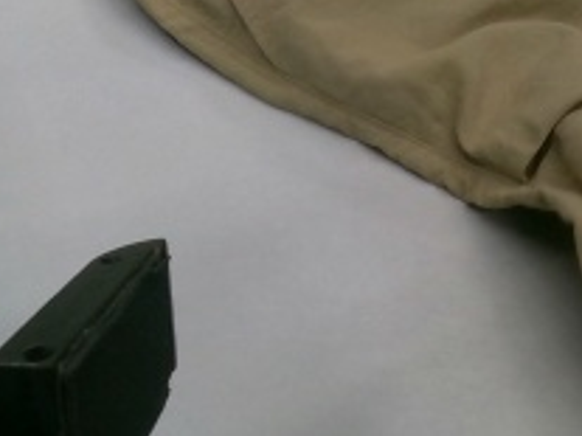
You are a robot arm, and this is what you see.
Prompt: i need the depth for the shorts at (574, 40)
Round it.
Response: That's 19 centimeters.

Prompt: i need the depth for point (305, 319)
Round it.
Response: That's 17 centimeters.

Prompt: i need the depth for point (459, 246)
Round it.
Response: That's 18 centimeters.

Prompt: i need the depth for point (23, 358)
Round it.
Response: That's 7 centimeters.

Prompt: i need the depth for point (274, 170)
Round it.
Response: That's 21 centimeters.

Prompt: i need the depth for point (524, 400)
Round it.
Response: That's 15 centimeters.

